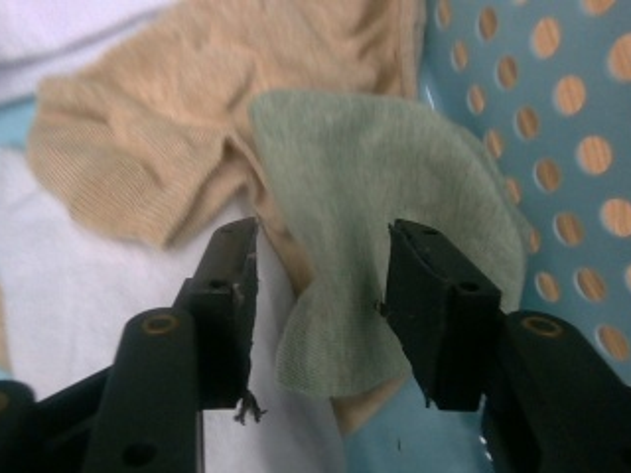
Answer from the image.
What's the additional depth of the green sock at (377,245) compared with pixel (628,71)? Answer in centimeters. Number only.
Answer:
2.7
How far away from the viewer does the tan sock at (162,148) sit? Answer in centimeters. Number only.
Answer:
12.2
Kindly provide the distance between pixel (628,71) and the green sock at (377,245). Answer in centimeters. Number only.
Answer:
6.3
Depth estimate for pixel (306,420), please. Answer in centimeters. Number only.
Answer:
11.7
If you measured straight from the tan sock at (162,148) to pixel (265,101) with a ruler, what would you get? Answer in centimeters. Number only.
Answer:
3.5
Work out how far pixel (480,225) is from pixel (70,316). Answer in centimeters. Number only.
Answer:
11.1
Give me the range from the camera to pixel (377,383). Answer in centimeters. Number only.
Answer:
10.4
